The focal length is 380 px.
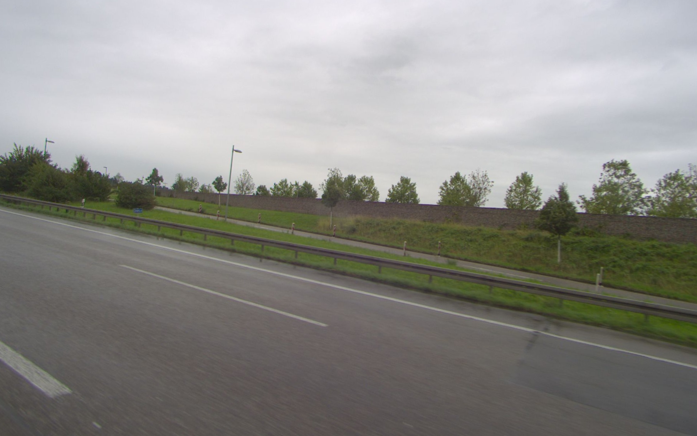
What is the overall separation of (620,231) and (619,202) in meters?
7.83

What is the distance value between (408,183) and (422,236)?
125 feet

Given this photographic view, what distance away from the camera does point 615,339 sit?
8.05m

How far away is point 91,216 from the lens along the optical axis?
83.9 ft

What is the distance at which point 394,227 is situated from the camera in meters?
38.2

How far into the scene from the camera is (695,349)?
843 cm

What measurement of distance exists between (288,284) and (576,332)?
266 inches

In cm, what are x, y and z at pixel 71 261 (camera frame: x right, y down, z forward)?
(-649, 99, 882)

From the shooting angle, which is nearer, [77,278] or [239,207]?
[77,278]

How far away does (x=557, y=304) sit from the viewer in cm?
1102

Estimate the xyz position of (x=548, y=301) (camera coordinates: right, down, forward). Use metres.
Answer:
(5.92, 2.38, 11.20)

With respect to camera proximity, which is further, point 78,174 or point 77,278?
point 78,174

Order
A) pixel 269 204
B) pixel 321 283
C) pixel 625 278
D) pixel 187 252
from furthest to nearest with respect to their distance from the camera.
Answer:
pixel 269 204 > pixel 625 278 > pixel 187 252 > pixel 321 283

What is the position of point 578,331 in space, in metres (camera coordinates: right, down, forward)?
(5.18, 2.46, 8.51)

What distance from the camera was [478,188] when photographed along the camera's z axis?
3837 cm

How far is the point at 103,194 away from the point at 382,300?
38915 mm

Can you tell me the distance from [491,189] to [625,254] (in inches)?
566

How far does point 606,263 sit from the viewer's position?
2593 centimetres

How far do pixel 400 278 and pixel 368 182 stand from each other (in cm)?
6515

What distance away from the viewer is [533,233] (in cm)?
3063

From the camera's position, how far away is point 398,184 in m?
72.2

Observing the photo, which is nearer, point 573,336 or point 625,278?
point 573,336

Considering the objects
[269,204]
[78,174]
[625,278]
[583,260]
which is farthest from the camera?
[269,204]
